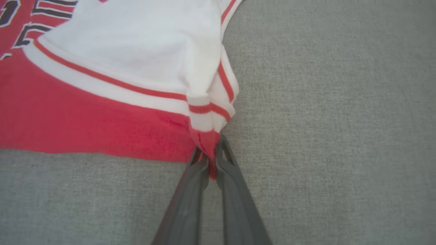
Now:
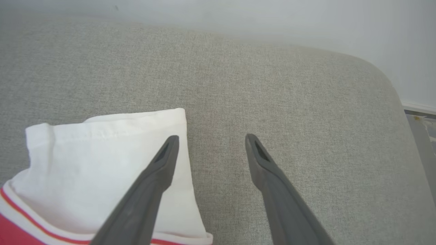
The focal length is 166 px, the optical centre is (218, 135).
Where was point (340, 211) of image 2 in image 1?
[369, 23]
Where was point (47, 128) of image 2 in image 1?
out of view
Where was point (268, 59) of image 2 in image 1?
out of view
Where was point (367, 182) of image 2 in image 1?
[391, 11]
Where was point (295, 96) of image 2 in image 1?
out of view
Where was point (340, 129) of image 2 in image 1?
out of view
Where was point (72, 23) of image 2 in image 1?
out of view
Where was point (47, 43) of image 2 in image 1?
out of view
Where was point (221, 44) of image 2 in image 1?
out of view
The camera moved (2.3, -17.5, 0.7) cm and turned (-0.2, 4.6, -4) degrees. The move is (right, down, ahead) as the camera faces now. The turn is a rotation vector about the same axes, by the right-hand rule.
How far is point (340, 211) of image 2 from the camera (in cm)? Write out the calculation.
In image 1: (369, 23)
Lens distortion: too large to triangulate
Estimated depth ≈ 15.7 cm
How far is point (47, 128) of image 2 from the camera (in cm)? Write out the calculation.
In image 1: out of view, so can't triangulate
Estimated depth ≈ 13.8 cm
